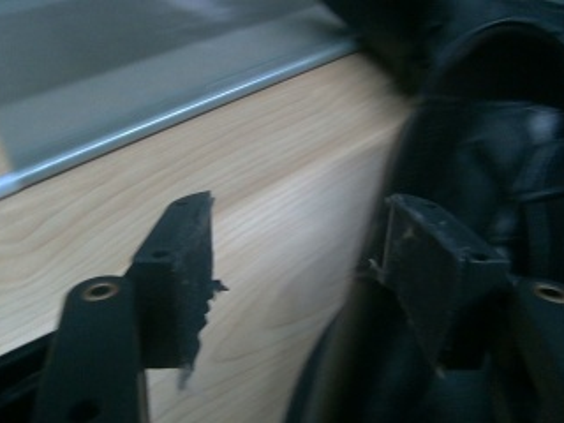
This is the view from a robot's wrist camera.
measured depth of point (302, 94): 11.8 inches
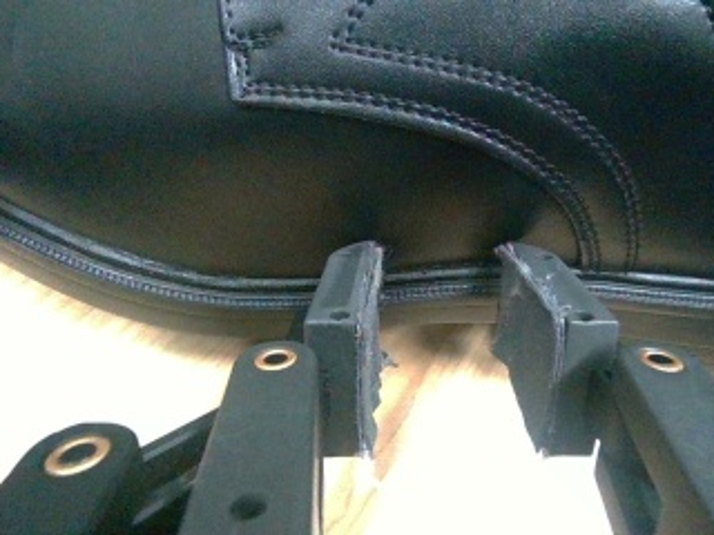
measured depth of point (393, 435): 5.2 inches
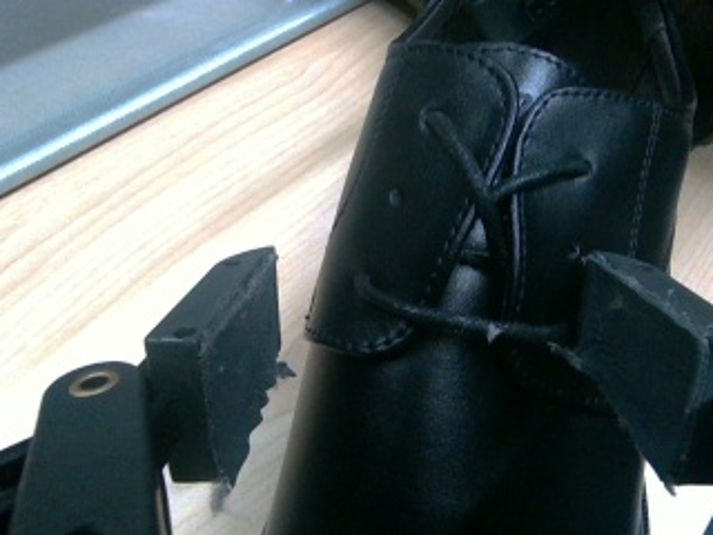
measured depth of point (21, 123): 9.5 inches
